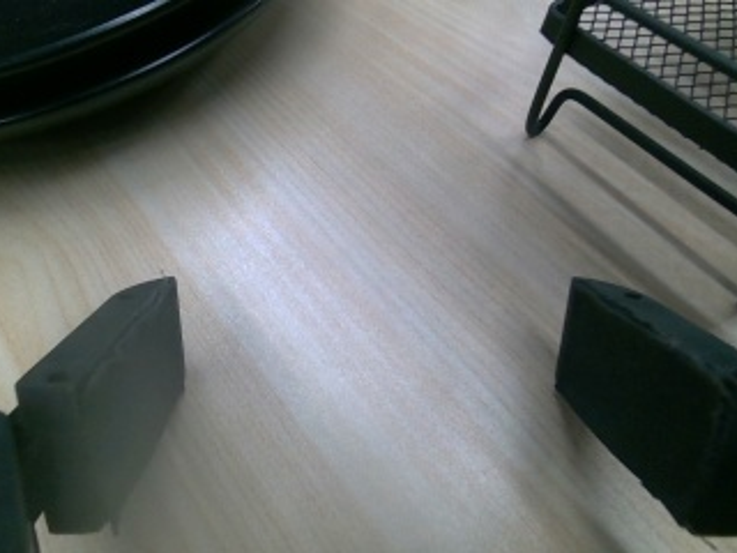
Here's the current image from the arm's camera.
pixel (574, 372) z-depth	8.9 centimetres.
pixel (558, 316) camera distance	11.4 centimetres.
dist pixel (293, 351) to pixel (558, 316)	5.8 centimetres.
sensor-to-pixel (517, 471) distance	9.7 centimetres.
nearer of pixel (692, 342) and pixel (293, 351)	Pixel (692, 342).
